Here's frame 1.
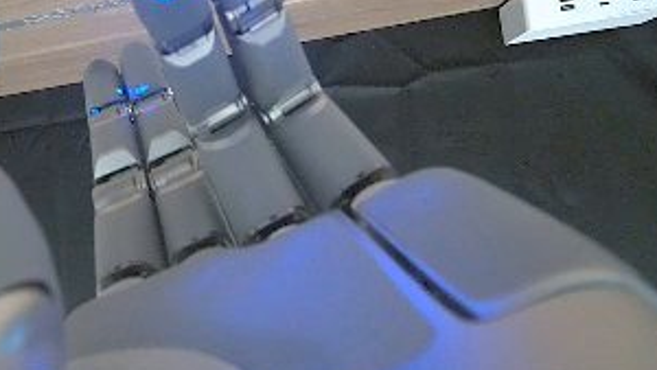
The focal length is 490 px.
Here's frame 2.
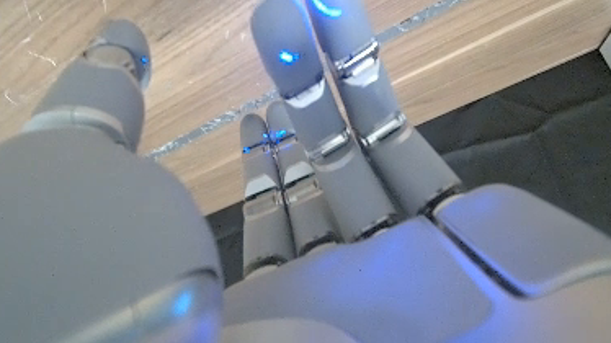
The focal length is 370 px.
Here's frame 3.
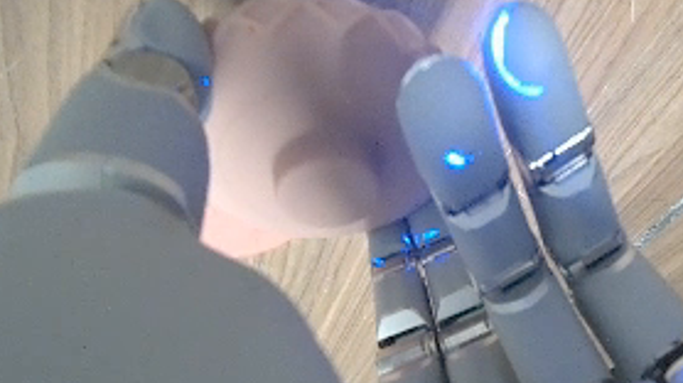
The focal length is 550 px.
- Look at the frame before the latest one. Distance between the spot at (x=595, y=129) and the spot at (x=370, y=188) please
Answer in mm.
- 526 mm
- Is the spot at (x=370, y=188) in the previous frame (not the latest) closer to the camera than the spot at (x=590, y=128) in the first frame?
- yep
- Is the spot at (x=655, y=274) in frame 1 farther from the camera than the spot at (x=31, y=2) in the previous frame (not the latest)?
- yep
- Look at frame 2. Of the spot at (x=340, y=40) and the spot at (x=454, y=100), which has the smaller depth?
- the spot at (x=340, y=40)
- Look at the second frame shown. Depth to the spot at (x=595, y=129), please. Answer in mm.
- 480 mm
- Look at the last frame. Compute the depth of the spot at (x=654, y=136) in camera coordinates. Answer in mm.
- 318 mm
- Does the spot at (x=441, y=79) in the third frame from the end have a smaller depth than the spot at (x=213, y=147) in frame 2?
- nope
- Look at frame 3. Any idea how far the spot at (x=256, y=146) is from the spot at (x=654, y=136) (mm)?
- 279 mm
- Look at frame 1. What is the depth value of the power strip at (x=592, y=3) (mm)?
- 593 mm
